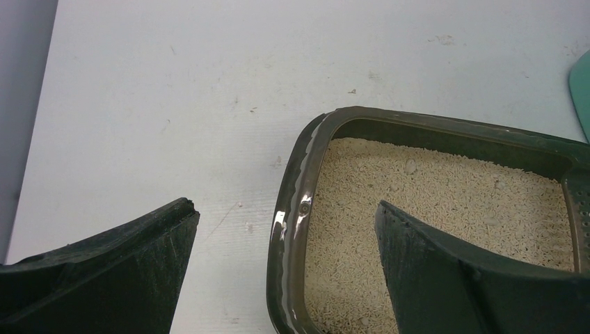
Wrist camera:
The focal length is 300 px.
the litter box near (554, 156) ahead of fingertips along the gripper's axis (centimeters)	12.4
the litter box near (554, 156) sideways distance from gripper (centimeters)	right by 26.9
